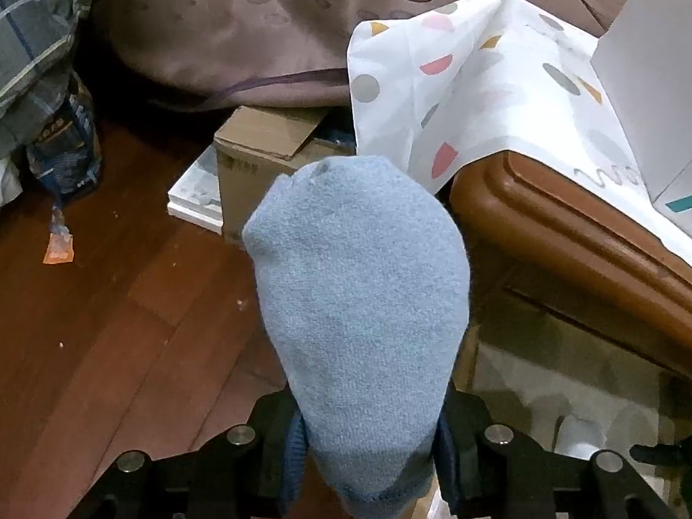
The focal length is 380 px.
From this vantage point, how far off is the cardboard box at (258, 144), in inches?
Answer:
18.0 inches from the camera.
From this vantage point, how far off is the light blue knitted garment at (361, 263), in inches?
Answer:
3.3 inches from the camera.
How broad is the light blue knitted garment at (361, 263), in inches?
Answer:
Somewhere near 1.9 inches.
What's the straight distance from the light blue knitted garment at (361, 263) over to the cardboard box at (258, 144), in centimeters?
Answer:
Around 42.8 centimeters.
